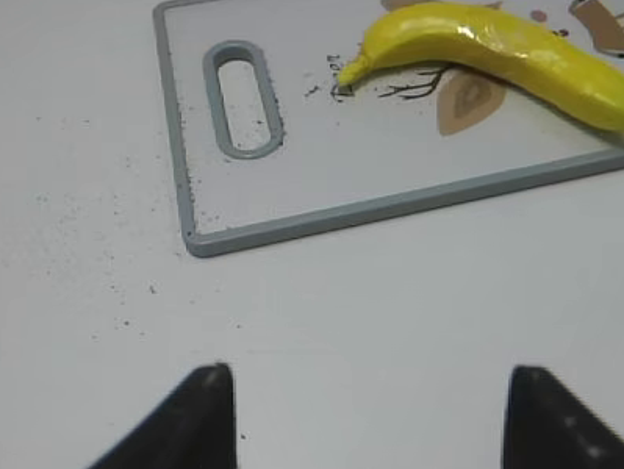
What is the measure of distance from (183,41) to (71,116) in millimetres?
88

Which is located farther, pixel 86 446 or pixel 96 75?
pixel 96 75

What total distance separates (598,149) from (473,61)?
0.301 ft

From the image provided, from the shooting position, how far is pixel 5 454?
0.35 meters

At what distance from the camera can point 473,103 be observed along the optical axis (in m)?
0.45

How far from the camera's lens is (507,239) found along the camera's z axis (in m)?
0.40

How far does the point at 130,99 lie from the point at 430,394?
26.8 centimetres

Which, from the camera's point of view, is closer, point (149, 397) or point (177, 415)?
point (177, 415)

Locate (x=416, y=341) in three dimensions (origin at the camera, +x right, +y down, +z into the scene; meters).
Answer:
(0.050, 0.051, 0.363)

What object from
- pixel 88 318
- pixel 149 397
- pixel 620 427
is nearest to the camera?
pixel 620 427

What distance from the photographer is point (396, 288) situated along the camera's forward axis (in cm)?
38.3

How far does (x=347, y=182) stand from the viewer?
1.380ft

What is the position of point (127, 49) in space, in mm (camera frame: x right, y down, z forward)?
(-122, -123, 517)

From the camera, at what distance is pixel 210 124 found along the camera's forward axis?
45.9 cm

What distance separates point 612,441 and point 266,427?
0.868ft

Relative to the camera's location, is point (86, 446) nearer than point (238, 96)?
Yes

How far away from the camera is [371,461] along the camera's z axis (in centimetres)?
32.9

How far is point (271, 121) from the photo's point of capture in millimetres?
454

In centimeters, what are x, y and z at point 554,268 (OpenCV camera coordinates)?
(12.2, 1.7, 38.2)

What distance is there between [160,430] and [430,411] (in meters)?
0.26

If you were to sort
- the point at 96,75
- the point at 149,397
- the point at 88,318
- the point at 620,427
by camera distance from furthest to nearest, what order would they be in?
the point at 96,75 → the point at 88,318 → the point at 149,397 → the point at 620,427

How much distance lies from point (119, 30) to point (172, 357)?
10.32 inches

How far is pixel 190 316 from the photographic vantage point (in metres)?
0.38
